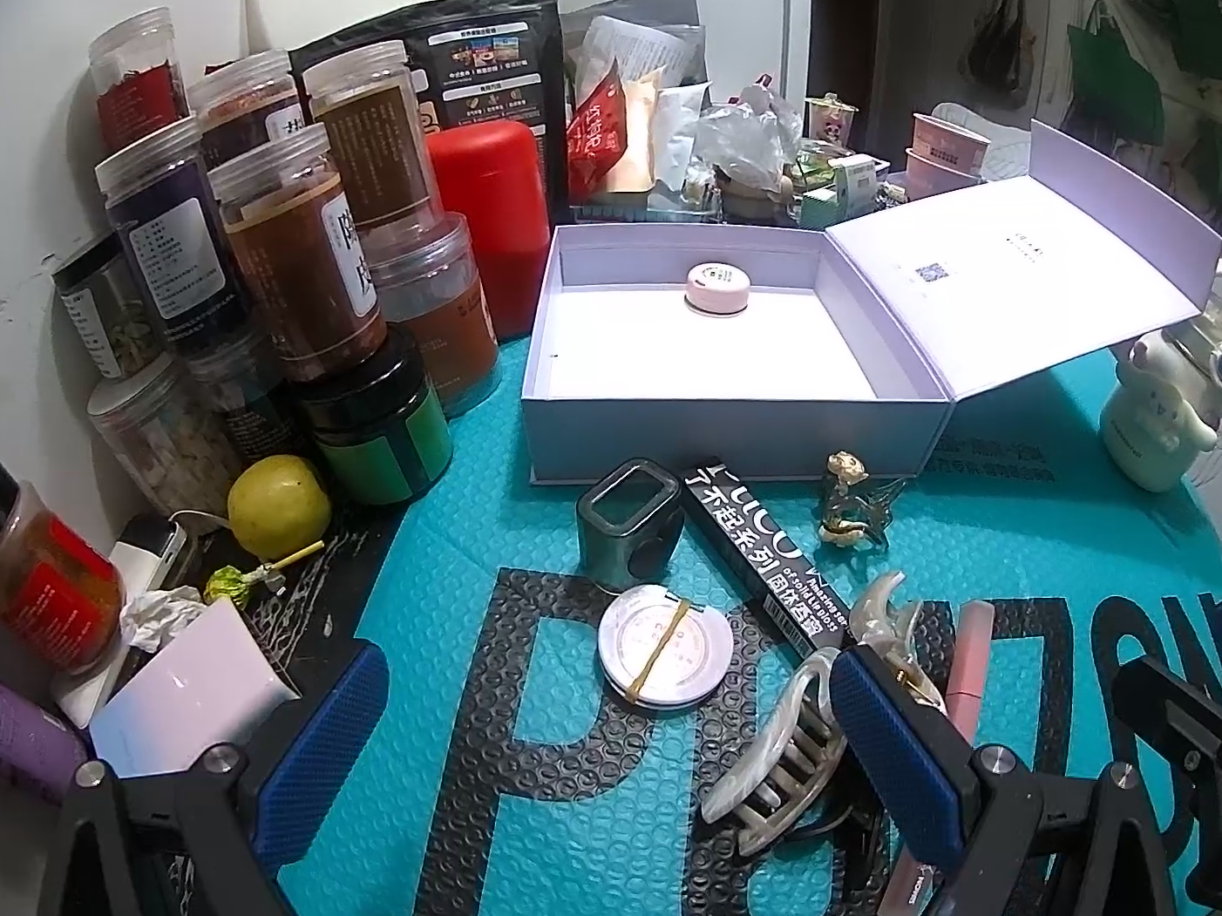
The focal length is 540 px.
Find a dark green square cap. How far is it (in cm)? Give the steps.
Location: (628, 520)
Opposite edges: (625, 463), (637, 585)
Span in pixels = √((637 − 625)² + (585 − 463)²) = 123 px
True span ≈ 5.3 cm
Depth = focal length × true span / span in pixels = 540 × 5.3 / 123 = 23.3 cm
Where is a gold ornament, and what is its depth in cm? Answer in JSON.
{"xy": [851, 501], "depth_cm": 22.8}
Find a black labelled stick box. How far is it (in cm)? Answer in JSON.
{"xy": [768, 566], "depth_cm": 22.3}
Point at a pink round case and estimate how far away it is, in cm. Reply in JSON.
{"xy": [717, 285], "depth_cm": 37.7}
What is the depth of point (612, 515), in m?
0.219
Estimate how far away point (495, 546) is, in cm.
25.9
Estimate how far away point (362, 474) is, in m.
0.260
